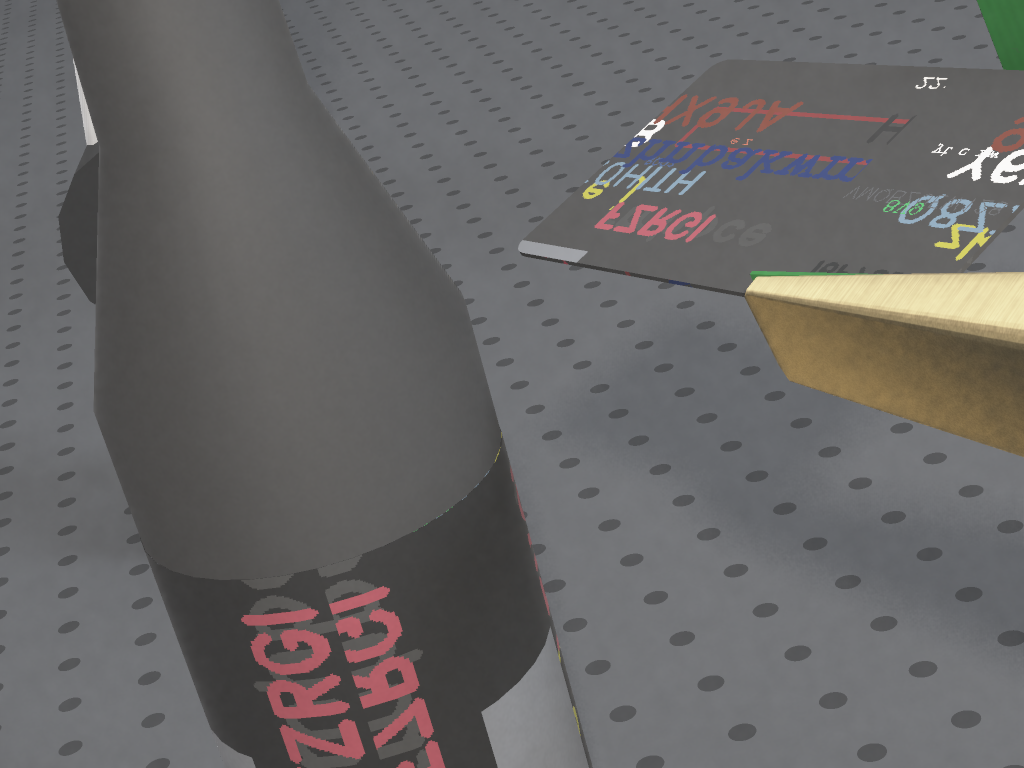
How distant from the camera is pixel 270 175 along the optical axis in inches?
10.37

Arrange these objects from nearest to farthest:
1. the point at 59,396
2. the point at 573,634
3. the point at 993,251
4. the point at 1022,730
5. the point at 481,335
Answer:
1. the point at 1022,730
2. the point at 573,634
3. the point at 993,251
4. the point at 481,335
5. the point at 59,396

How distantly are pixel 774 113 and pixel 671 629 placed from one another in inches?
7.17

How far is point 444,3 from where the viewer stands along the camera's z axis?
113.8cm

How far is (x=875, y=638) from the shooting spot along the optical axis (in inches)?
16.76

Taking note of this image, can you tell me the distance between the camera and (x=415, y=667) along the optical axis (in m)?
0.283

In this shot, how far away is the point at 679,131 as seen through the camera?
12.20 inches

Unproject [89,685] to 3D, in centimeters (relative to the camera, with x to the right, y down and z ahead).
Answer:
(-11.2, 8.0, 49.2)

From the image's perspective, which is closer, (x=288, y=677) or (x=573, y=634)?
(x=288, y=677)

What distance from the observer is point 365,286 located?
0.269 meters

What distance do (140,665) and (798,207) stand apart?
0.926 feet

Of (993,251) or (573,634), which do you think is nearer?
(573,634)

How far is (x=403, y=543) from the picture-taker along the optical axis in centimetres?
27.6

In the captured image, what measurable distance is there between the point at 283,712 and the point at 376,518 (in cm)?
3.7

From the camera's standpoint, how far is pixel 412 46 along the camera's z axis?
1056mm

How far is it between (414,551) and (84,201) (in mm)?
254

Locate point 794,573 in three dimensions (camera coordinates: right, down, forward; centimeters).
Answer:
(6.9, 4.7, 45.9)

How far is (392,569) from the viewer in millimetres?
276

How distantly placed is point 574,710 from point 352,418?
0.079 m

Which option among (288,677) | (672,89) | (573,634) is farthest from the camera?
(672,89)

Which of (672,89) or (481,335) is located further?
(672,89)

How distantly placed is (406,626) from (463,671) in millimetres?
14

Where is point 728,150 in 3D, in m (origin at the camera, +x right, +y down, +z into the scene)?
(0.034, -0.037, 0.296)
